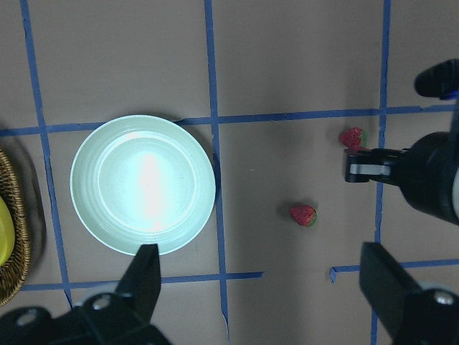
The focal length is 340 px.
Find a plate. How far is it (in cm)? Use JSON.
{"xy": [142, 180], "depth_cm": 47.6}
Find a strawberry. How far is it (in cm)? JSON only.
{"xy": [305, 213], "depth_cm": 47.5}
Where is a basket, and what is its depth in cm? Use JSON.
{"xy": [15, 269], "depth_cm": 47.7}
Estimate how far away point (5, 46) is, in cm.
44.1
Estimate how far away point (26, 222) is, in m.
0.45
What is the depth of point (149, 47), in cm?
44.7
